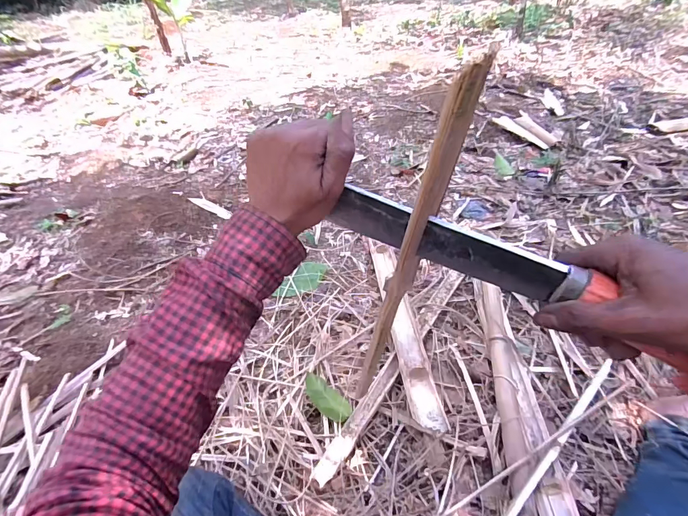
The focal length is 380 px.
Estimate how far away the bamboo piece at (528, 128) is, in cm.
166.5
